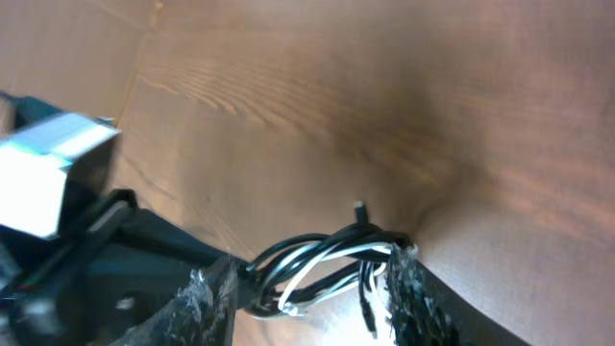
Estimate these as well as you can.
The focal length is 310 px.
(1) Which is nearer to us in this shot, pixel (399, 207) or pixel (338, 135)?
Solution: Pixel (399, 207)
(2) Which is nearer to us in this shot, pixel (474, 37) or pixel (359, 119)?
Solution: Pixel (474, 37)
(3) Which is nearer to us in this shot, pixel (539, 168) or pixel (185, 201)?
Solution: Pixel (539, 168)
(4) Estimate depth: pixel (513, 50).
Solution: 27.0 centimetres
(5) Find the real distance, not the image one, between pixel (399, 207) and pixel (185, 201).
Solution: 39.1 centimetres
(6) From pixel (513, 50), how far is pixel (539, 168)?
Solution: 10.7 centimetres
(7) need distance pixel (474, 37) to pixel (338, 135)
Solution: 16.7 centimetres
